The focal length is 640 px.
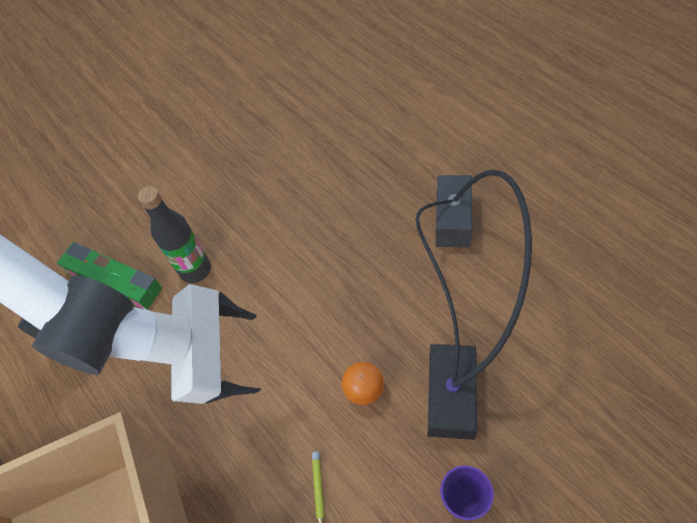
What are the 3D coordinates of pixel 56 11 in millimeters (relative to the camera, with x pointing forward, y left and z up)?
(1530, 712, 608)

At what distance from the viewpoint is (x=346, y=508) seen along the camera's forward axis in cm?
91.6

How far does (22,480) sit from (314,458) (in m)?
0.406

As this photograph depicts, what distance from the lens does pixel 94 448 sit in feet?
2.864

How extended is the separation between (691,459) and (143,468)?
0.752m

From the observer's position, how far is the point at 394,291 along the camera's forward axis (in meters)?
1.078

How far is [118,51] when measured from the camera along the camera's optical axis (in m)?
1.438

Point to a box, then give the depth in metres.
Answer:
(110, 274), 1.101 metres

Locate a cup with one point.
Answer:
[467, 492]

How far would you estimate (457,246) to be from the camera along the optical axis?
1.102 metres

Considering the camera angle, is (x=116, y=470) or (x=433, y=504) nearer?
(x=433, y=504)

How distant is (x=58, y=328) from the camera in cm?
65.2

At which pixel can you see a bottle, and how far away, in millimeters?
[174, 238], 1000 millimeters

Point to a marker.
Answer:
(317, 487)

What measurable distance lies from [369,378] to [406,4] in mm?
882

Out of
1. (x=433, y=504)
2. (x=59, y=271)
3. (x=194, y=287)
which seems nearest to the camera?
(x=194, y=287)

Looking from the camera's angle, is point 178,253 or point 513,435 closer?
point 513,435

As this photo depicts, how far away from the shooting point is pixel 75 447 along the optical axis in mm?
844

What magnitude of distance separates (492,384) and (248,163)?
0.619 meters

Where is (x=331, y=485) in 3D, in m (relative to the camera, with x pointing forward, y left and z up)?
(0.934, 0.025, -0.328)

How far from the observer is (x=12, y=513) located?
0.933 metres
